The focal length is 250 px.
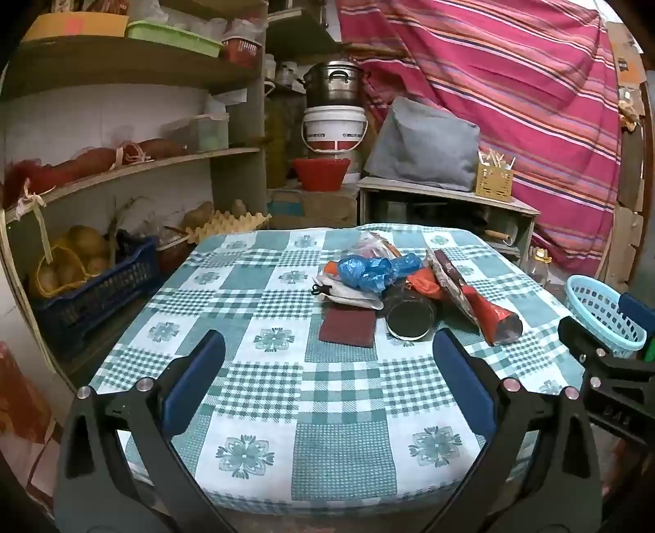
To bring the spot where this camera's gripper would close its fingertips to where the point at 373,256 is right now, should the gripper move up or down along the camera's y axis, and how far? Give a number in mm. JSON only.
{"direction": "up", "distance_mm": 42}

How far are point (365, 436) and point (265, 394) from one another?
0.330 feet

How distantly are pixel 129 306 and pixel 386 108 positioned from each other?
1348mm

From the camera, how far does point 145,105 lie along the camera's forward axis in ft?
1.716

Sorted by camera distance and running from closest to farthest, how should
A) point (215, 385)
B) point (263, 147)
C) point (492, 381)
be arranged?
point (492, 381)
point (215, 385)
point (263, 147)

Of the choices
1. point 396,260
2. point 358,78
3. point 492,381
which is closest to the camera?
point 492,381

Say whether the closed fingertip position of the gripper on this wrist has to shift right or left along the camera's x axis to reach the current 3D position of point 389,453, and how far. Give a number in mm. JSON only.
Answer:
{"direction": "right", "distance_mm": 50}

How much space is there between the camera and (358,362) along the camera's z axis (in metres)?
0.251

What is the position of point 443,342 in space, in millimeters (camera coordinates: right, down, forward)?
(50, 35, 96)

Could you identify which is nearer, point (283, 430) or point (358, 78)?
point (283, 430)

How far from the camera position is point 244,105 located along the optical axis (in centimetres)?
76.9

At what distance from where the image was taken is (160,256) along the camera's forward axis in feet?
1.754

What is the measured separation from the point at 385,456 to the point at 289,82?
1.407 meters

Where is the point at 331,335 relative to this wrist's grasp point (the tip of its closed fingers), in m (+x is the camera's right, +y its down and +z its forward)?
(0.005, 0.051, 0.152)

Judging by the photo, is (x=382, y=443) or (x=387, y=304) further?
(x=387, y=304)

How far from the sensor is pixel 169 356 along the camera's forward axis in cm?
24.2

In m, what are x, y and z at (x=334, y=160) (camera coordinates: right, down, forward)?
(0.026, -0.379, 0.903)

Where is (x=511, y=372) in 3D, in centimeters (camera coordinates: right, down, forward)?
(20.7, 12.5, 20.7)

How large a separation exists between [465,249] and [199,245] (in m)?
0.616

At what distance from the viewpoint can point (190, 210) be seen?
78.8cm

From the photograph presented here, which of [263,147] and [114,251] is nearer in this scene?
[114,251]

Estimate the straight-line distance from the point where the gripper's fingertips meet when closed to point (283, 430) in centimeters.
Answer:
12.4

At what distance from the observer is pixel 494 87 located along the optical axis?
0.835 metres

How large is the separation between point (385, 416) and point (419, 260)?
216 mm

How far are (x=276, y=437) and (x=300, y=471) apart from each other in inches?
1.51

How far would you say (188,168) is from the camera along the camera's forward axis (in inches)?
31.85

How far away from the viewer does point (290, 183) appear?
1103mm
